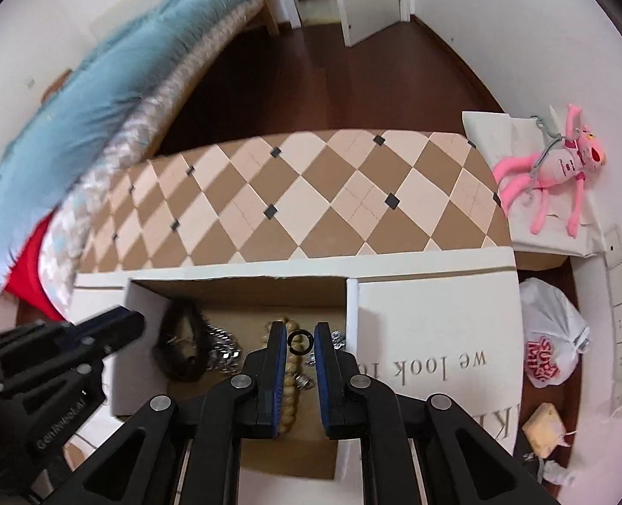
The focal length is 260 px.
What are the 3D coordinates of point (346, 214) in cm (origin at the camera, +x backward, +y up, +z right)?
(-25.0, 3.7, 3.4)

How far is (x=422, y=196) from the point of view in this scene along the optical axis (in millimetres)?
244

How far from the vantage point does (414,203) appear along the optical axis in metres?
0.242

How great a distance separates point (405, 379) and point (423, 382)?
0.015 m

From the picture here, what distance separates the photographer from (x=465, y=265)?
20.9 centimetres

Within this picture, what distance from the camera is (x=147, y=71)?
1.357 ft

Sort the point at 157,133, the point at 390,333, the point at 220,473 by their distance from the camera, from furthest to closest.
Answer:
the point at 157,133 → the point at 390,333 → the point at 220,473

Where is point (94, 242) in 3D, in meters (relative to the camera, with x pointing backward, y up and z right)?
(-0.317, 0.021, -0.345)

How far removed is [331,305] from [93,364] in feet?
0.588

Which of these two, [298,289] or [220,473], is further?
[298,289]

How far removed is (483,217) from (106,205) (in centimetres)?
53.6

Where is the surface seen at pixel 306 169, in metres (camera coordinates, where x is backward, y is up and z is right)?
(-0.280, 0.091, -0.005)

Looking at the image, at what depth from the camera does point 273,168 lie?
291mm

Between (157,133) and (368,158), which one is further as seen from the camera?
(157,133)

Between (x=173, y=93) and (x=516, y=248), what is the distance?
0.908 metres

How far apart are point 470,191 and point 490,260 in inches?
3.09

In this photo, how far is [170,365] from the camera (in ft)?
0.618

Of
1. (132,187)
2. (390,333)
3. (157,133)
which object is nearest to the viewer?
(390,333)

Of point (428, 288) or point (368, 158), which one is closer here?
point (428, 288)

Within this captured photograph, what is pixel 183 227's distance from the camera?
0.283 m

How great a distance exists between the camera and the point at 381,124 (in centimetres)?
92.3

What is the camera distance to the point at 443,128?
875 millimetres

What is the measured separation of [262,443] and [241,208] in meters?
0.234
